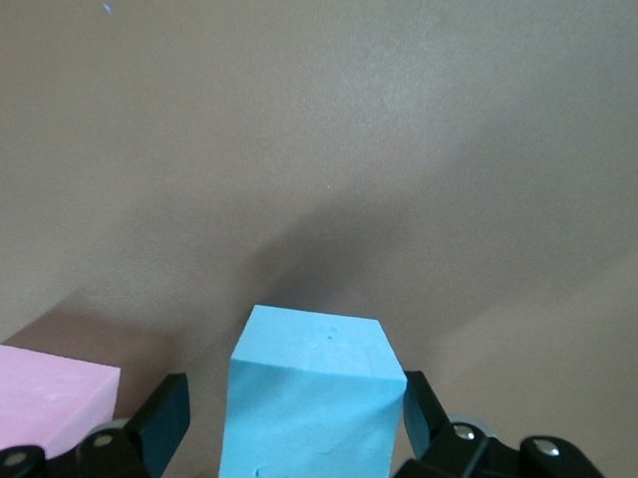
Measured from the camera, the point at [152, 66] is 17 centimetres away.
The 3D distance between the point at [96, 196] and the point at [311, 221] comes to 10 centimetres.
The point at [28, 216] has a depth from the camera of 18 centimetres.
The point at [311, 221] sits 18 centimetres from the camera.
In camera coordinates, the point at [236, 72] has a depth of 17 centimetres.
